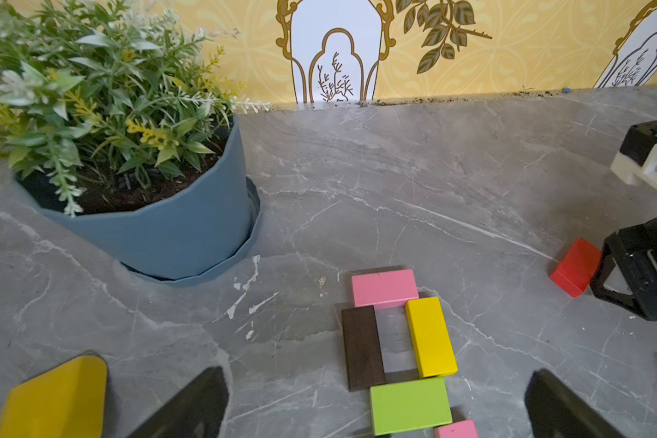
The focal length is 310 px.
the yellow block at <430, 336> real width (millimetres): 32
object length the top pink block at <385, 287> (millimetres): 60
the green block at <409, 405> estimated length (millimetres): 60
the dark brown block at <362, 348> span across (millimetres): 30
